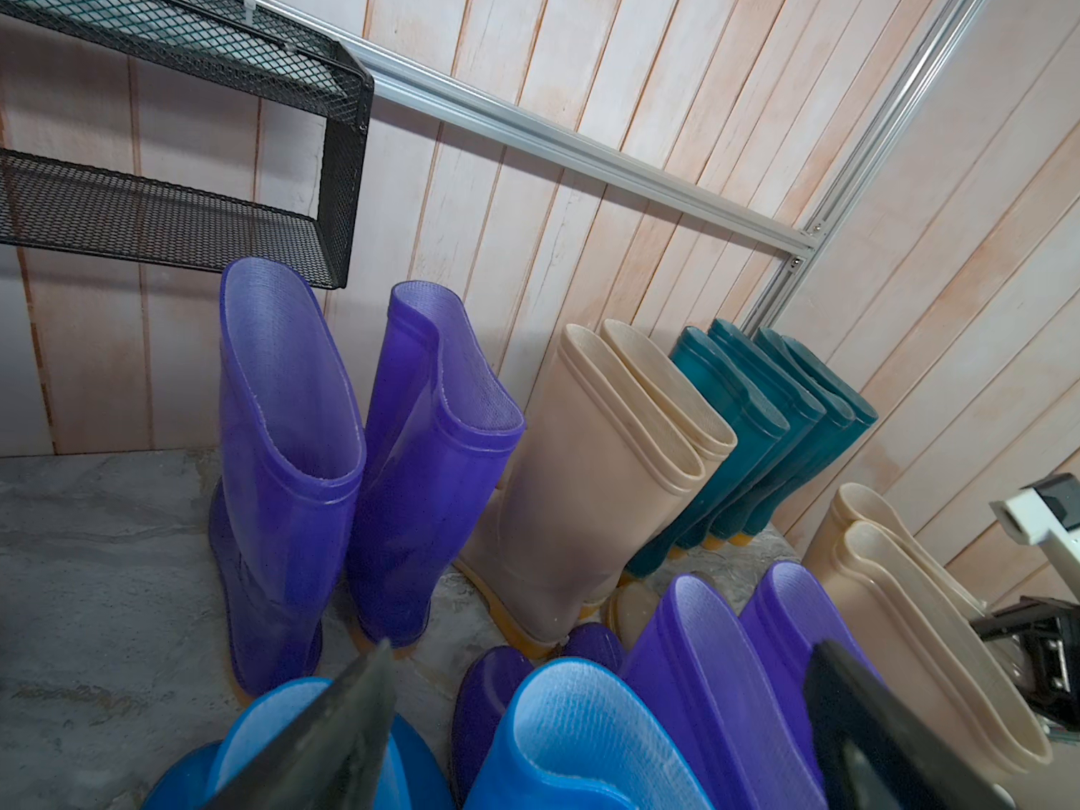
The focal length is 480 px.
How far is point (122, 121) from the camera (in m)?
0.34
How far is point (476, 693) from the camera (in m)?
0.38
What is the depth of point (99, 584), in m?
0.37
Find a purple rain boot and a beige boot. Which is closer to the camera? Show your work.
Purple rain boot: at (448, 423), depth ≈ 26.3 cm
Beige boot: at (605, 462), depth ≈ 35.1 cm
Comparison: 26.3 < 35.1
Closer: purple rain boot
